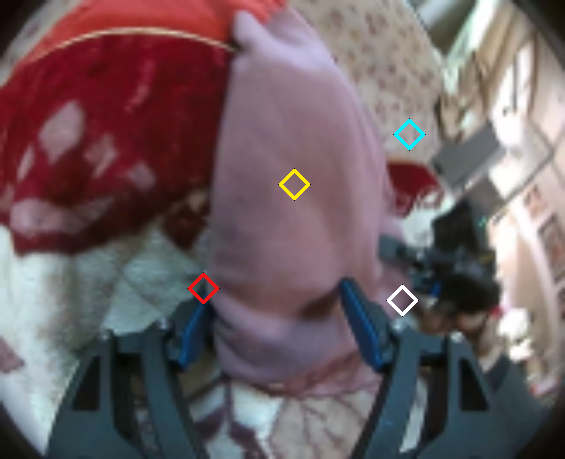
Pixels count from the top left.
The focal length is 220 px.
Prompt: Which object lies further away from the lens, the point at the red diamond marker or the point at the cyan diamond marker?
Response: The point at the cyan diamond marker is further away.

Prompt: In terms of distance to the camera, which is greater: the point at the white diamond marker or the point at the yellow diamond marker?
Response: The point at the white diamond marker, it's more distant.

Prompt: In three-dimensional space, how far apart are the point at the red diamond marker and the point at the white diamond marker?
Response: ~0.165 meters

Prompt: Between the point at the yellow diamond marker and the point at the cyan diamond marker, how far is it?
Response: I get 0.586 meters.

